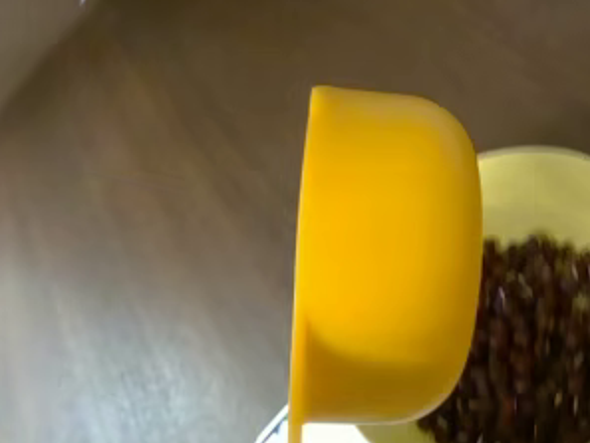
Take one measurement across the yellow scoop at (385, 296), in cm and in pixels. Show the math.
Real size ≈ 2.9 cm
Opposite edges: (295, 291), (476, 303)
Size in the image = √((476 − 295)² + (303 − 291)²) = 181 px
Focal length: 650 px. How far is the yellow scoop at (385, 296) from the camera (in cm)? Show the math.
Depth = focal length × real size / size in the image = 650 × 2.9 / 181 = 10.4 cm
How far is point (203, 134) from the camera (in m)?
0.537
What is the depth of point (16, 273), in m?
0.618
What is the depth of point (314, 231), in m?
0.099
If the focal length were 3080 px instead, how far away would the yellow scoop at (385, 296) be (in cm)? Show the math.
Depth = focal length × real size / size in the image = 3080 × 2.9 / 181 = 49.3 cm
